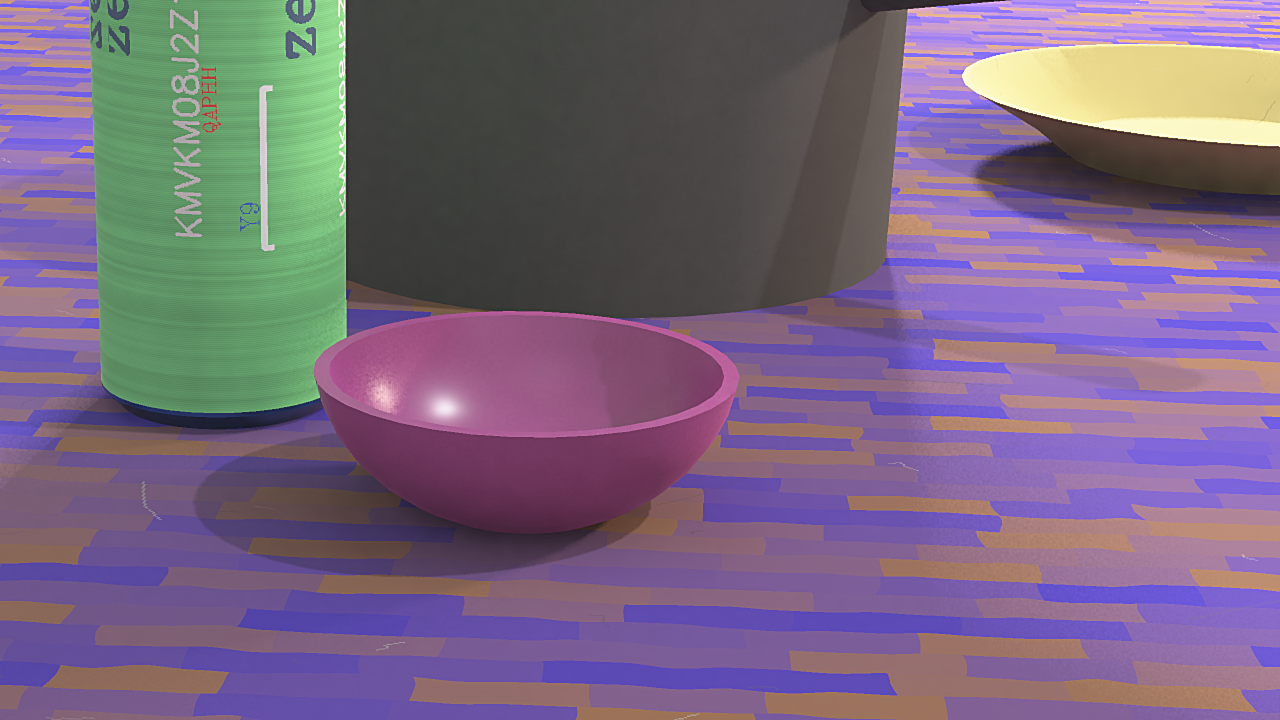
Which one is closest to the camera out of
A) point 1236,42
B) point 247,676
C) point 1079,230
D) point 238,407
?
point 247,676

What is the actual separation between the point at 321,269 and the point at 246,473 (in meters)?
0.050

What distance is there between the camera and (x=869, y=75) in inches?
25.19

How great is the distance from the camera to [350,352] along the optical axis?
496 millimetres

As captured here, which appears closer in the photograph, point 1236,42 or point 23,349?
point 23,349

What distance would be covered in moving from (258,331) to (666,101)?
133 mm

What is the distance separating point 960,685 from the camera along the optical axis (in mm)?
414

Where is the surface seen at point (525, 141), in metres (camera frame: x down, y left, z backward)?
(-0.053, 0.028, -0.607)

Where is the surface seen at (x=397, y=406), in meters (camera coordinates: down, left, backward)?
(0.009, 0.049, -0.505)

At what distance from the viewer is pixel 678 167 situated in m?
0.611

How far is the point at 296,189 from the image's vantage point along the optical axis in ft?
1.696

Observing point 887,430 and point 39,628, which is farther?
point 887,430

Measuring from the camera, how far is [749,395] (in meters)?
0.563

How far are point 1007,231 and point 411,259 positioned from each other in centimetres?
18.8

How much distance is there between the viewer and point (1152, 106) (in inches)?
34.58

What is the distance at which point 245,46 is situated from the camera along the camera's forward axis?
502mm

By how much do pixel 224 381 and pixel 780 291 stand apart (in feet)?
0.553

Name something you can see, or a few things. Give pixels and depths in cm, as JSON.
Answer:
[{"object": "bowl", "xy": [525, 394], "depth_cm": 51.9}]
